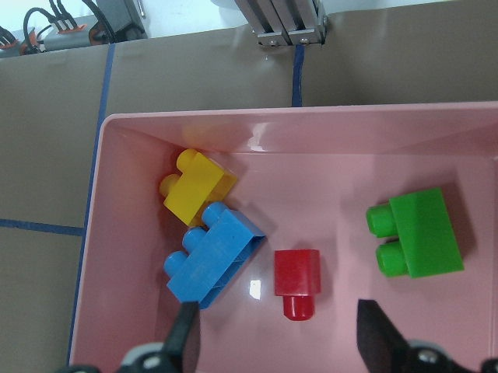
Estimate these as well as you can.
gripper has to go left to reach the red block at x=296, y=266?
No.
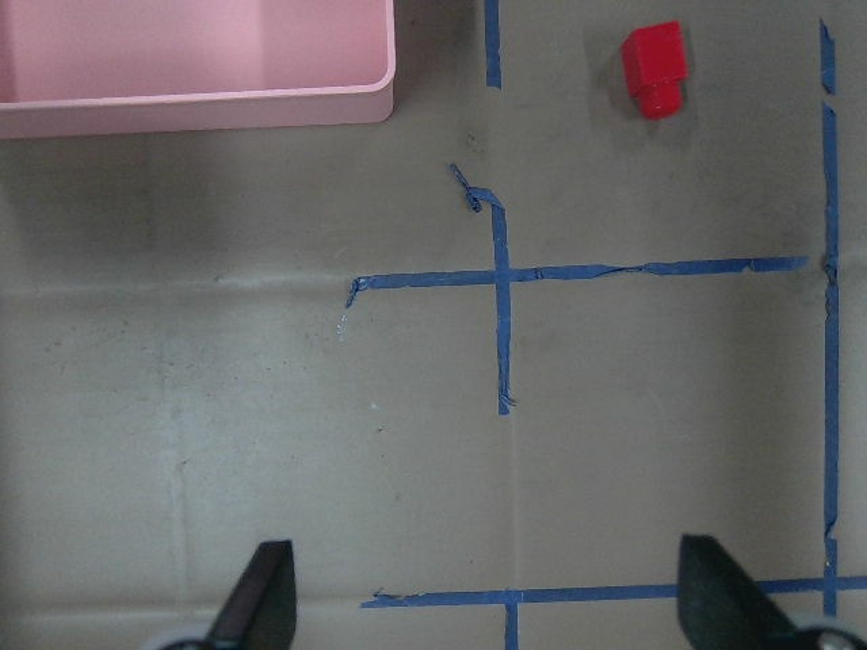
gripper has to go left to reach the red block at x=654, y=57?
No.
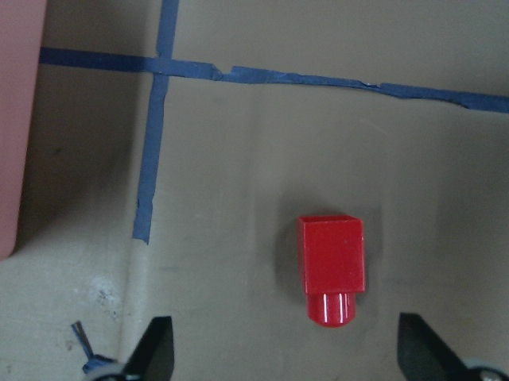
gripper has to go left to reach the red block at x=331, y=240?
No.
